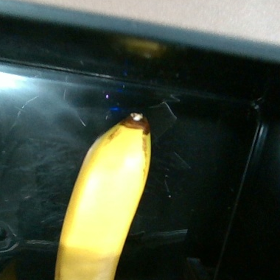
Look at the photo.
Prompt: how far is the hand from the banana at pixel column 98, row 236 at the finger tips
Give it in cm. A rough figure will do. Just the number.
Response: 3

